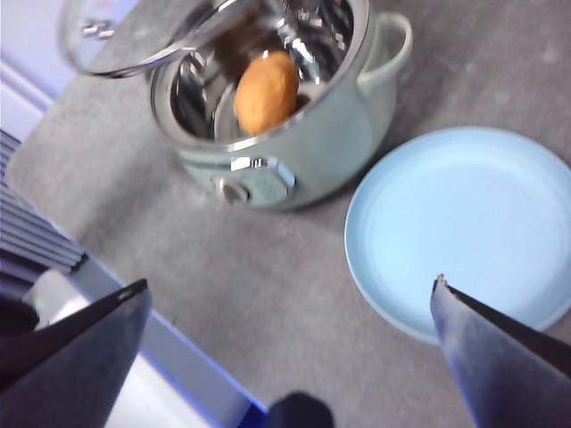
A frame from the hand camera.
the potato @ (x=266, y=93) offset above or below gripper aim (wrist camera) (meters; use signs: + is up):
+0.038
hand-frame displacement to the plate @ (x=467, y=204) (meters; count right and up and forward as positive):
(+0.163, -0.057, +0.238)
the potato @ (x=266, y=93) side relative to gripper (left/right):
left
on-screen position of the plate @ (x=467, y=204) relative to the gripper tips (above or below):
above
